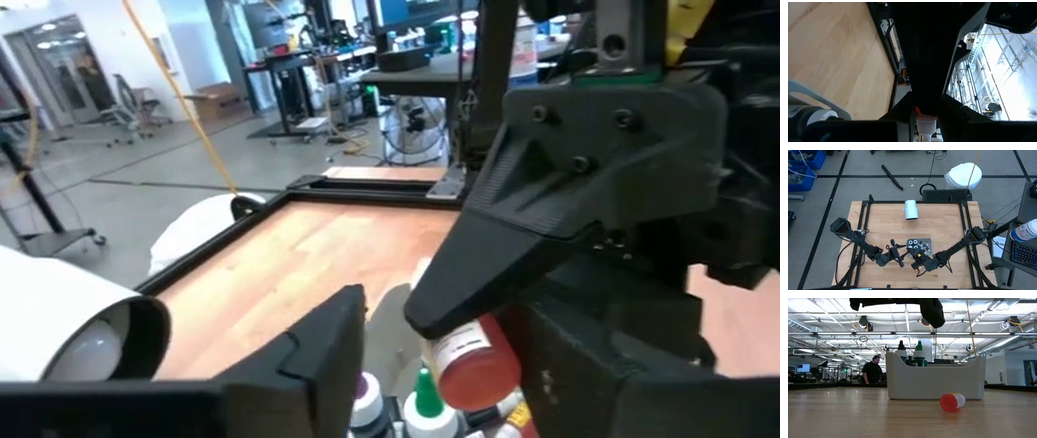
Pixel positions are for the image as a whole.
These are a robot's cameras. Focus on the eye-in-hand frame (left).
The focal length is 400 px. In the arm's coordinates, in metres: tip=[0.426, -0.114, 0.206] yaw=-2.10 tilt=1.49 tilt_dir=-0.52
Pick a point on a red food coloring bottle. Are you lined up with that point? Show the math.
Red food coloring bottle: pixel (473, 367)
Where the gripper would land if lowered vertically: (429, 291)
Error right in the image ≈ 0.008 m
Error up in the image ≈ -0.027 m
Image right, in the arm's axes = (cos(yaw), sin(yaw)) = (cos(-2.10), sin(-2.10)) = (-0.505, -0.863)
Image up, in the arm's axes = (-sin(yaw), cos(yaw)) = (0.863, -0.505)
Move = error right × image right + error up × image up = 0.008 × (-0.505, -0.863) + (-0.027) × (0.863, -0.505) = (-0.027, 0.007) m
Target = tip + move = (0.426, -0.114) + (-0.027, 0.007) = (0.399, -0.107) m
Length of the move = √((-0.027)² + 0.007²) = 0.028 m
Lined up (within 0.02 m)? 0.028 ≥ 0.02, so no
